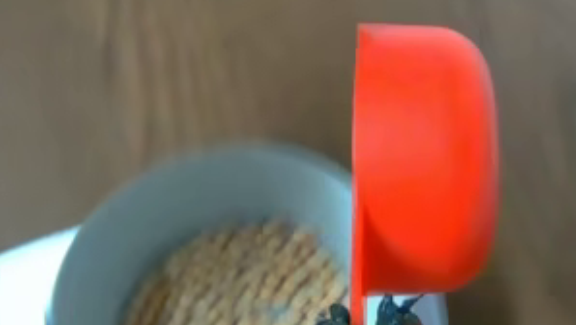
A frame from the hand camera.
Operator: Check: the spot at pixel 66,4 nearer than 0.3 m to camera? Return a boolean.
Robot: false
Operator: Tell me the distance from the camera to the spot at pixel 290,2. Reply in plain English.
Robot: Roughly 0.395 m from the viewpoint.
Operator: Please determine how far apart the spot at pixel 337,4 and the spot at pixel 290,2 are. Reply in plain English.
Robot: Somewhere around 0.029 m.
Operator: Estimate, in the real 3D scene, the distance from the spot at pixel 261,281 to the spot at pixel 240,298. Reply in plain English.
Robot: I get 0.011 m.
Operator: Okay, the spot at pixel 261,281 versus the spot at pixel 337,4: which one's closer to the camera? Reply in plain English.
Robot: The spot at pixel 261,281 is closer.
